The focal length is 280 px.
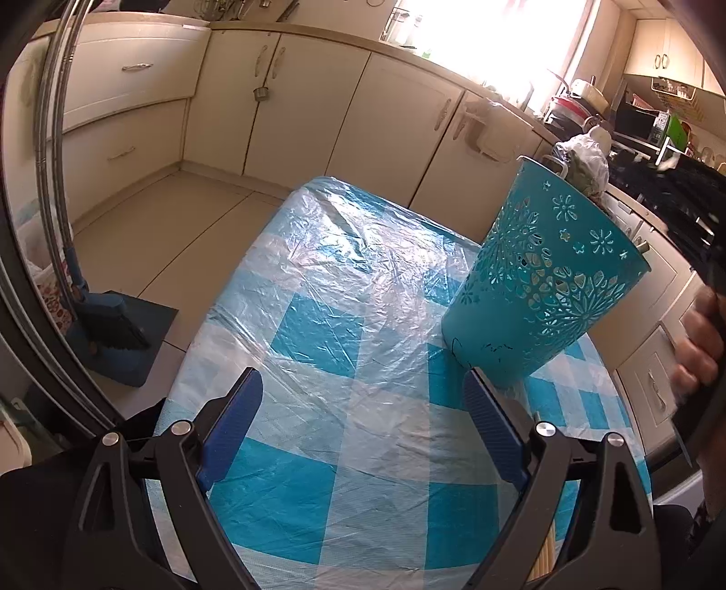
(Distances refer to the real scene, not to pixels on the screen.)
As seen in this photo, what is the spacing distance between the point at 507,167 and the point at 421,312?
999 mm

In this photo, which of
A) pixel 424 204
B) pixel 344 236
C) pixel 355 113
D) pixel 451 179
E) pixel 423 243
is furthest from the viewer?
pixel 424 204

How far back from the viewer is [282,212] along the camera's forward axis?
0.907 feet

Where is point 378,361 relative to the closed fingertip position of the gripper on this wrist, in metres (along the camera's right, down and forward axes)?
(0.013, 0.011, 0.057)

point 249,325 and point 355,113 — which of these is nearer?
point 249,325

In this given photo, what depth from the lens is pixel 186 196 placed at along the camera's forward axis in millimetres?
958

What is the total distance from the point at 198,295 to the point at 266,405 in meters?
0.671

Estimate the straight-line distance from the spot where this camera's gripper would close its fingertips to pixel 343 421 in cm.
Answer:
4.0

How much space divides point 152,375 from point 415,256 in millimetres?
586

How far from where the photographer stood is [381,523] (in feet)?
0.348

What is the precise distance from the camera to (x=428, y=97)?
0.811 metres

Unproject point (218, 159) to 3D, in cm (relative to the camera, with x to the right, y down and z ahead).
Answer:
(-64.8, -61.6, 104.7)

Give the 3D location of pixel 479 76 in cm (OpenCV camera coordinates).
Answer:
(65.8, -121.2, 108.9)

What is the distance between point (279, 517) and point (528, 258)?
0.198 metres

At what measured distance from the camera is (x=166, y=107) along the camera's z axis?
730mm

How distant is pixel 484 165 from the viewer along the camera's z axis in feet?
3.048

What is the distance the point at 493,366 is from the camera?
0.637 ft

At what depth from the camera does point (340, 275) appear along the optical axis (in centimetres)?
23.8

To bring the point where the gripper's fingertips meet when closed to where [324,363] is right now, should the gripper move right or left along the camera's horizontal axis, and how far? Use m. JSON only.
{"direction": "left", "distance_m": 0.022}

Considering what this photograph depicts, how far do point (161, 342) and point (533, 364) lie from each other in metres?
0.700

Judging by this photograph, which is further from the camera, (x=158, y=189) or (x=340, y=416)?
(x=158, y=189)

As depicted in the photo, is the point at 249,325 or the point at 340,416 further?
the point at 249,325

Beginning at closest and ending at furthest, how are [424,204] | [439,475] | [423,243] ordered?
1. [439,475]
2. [423,243]
3. [424,204]

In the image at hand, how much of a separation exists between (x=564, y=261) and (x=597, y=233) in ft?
0.092

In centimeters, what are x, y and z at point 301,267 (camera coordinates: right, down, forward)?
(-4.9, -2.3, 22.7)

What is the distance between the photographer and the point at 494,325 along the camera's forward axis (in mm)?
182

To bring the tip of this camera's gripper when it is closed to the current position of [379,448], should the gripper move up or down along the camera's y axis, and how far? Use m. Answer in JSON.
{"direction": "down", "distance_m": 0.052}
